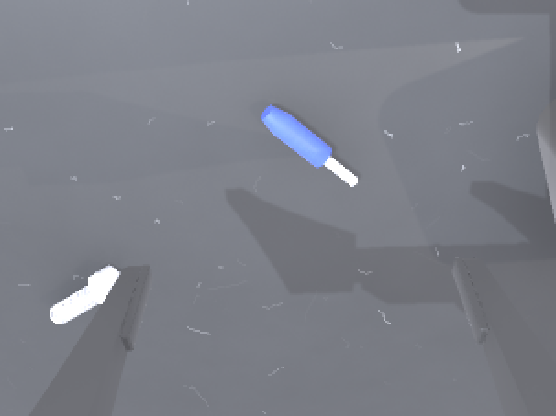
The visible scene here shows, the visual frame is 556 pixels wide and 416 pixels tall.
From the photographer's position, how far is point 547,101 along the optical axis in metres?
0.184

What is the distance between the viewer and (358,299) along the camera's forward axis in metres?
0.257

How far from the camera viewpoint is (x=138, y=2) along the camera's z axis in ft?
0.530

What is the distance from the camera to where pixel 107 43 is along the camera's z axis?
17.1 centimetres

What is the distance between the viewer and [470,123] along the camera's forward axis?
0.624 ft

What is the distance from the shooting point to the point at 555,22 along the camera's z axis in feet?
0.538

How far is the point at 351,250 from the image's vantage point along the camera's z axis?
0.771 ft

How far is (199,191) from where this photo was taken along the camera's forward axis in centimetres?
21.3
